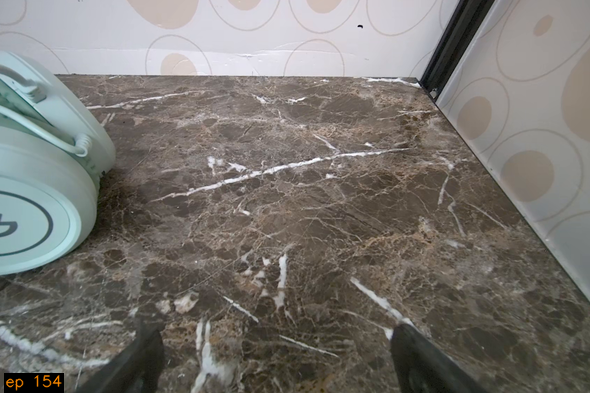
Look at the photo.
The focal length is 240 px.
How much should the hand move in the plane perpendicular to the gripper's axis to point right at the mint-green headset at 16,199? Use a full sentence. Aligning the claw with the mint-green headset at 16,199 in the gripper frame takes 6.0 inches left and 1.1 inches up.
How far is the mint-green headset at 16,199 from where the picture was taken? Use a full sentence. As far as I can tell, the mint-green headset at 16,199 is 5.4 inches from the camera.
